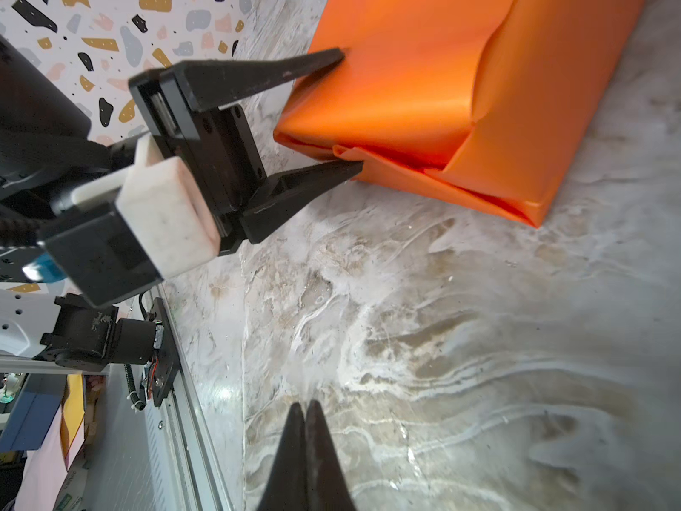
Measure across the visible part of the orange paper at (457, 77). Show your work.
Actual size ≈ 14.0 cm
Opposite edges: (313, 39), (593, 114)
Size in pixels = √((593 - 313)² + (114 - 39)²) = 290 px
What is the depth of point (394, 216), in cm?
18.8
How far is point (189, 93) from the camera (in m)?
0.137
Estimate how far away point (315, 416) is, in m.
0.085
